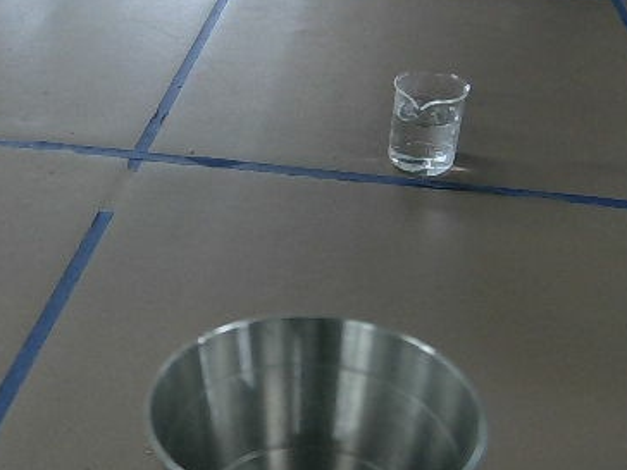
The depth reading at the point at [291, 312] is 0.444 m.
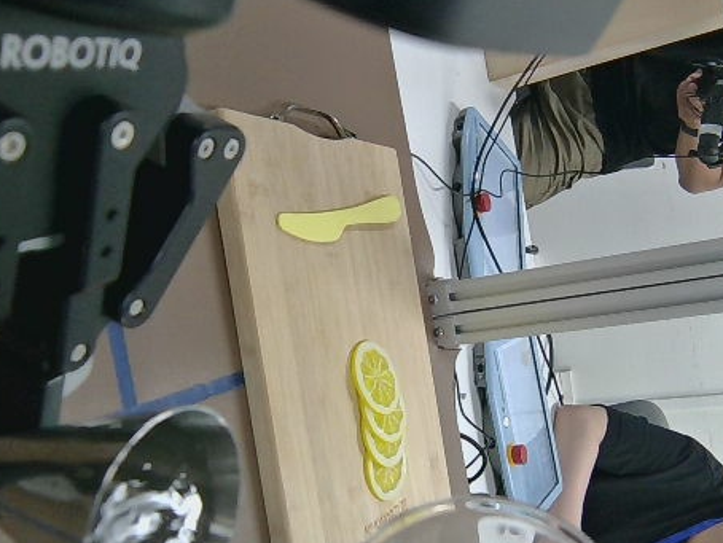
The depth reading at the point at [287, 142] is 0.531 m.
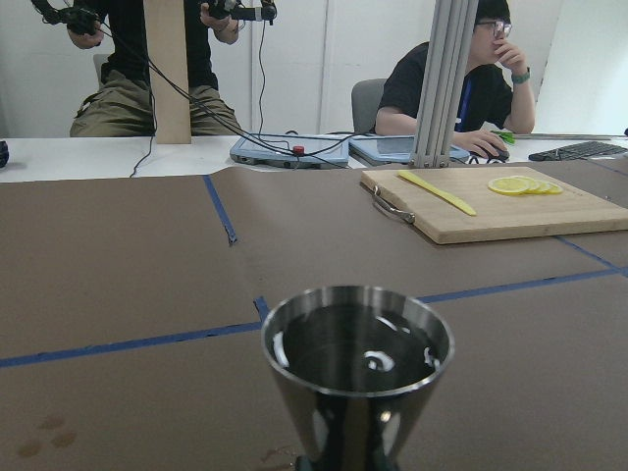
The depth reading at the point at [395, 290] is 0.437 m.
